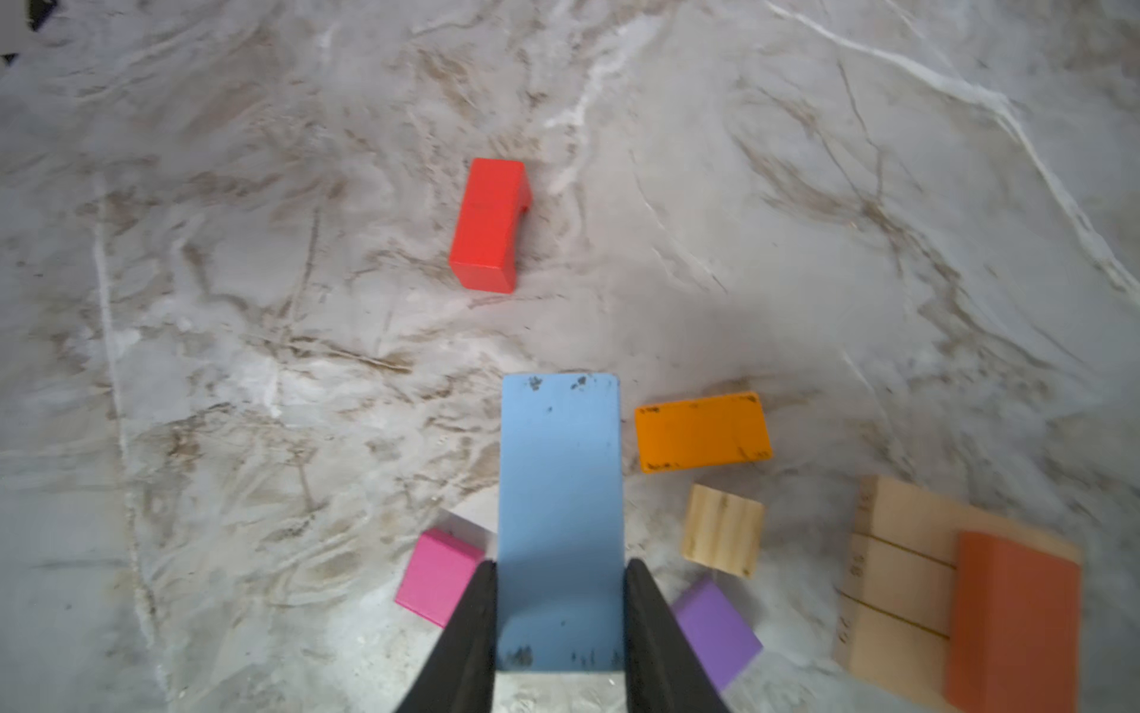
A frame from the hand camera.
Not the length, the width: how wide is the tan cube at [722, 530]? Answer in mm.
about 31 millimeters
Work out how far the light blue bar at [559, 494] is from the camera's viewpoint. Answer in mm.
about 90 millimeters
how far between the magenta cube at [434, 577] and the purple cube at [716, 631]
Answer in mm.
about 122 millimeters
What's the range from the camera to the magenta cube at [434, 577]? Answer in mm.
about 181 millimeters
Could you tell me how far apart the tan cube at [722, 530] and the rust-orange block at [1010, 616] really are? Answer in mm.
about 98 millimeters
